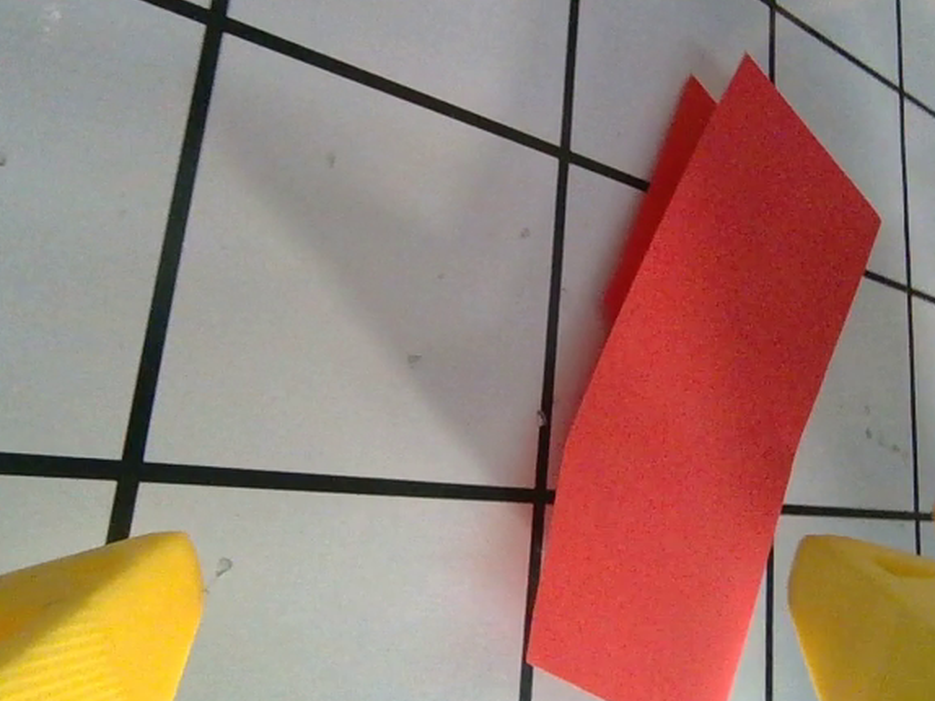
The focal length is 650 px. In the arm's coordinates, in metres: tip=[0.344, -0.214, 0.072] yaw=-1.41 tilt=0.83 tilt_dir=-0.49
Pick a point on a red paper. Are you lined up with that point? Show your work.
Red paper: at (694, 108)
Where the gripper would land if lowered vertically: (338, 520)
Error right in the image ≈ 0.122 m
Error up in the image ≈ 0.133 m
Image right, in the arm's axes = (cos(yaw), sin(yaw)) = (cos(-1.41), sin(-1.41)) = (0.160, -0.987)
Image up, in the arm's axes = (-sin(yaw), cos(yaw)) = (0.987, 0.160)
Move = error right × image right + error up × image up = 0.122 × (0.160, -0.987) + 0.133 × (0.987, 0.160) = (0.151, -0.099) m
Goal = tip + move = (0.344, -0.214) + (0.151, -0.099) = (0.495, -0.313) m
Length of the move = √(0.151² + (-0.099)²) = 0.181 m
Lined up (within 0.02 m)? 0.181 ≥ 0.02, so no
